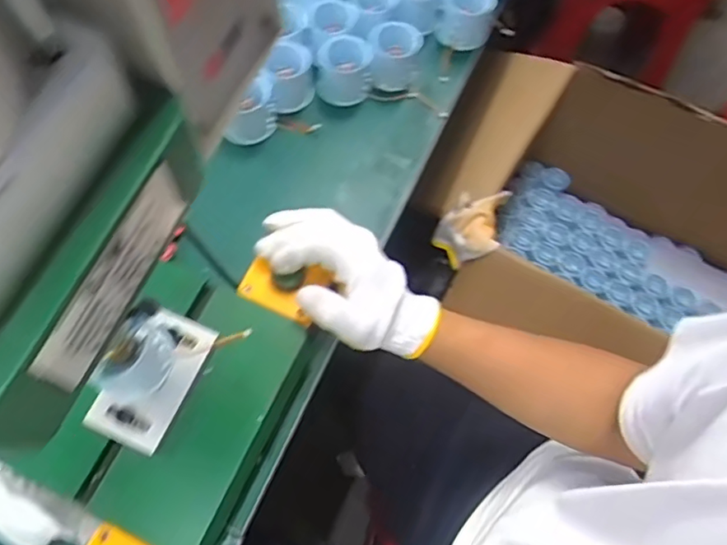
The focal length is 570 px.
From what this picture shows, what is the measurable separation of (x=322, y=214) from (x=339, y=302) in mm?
98

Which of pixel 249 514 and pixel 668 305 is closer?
pixel 249 514

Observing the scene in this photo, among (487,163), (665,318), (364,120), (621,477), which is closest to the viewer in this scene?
(621,477)

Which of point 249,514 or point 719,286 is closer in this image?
point 249,514

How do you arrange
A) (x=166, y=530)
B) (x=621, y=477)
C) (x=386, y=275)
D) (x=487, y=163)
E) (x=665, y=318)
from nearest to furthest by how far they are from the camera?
(x=166, y=530), (x=386, y=275), (x=621, y=477), (x=665, y=318), (x=487, y=163)

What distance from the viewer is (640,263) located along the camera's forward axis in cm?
126.6

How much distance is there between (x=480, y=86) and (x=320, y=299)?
967 millimetres

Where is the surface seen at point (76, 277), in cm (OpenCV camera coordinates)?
(-8.9, 0.2, 17.5)

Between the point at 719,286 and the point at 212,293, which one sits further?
the point at 719,286

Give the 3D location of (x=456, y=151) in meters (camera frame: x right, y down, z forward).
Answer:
(0.246, -0.322, 1.511)

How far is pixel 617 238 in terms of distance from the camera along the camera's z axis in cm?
128.4

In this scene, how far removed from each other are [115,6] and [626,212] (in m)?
2.16

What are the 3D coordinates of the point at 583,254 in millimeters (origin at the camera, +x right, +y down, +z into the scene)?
(485, -39, 1268)

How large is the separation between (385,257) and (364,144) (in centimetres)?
16.0

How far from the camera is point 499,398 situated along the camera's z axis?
535mm

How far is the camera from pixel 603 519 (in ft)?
1.28

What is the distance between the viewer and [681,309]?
1232 millimetres

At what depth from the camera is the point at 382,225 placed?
59.2 centimetres

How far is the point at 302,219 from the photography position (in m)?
0.50

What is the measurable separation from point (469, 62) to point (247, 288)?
1.325 ft

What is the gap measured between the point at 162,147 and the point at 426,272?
3.887ft

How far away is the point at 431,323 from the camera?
1.694 feet

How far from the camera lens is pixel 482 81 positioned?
124.1 cm
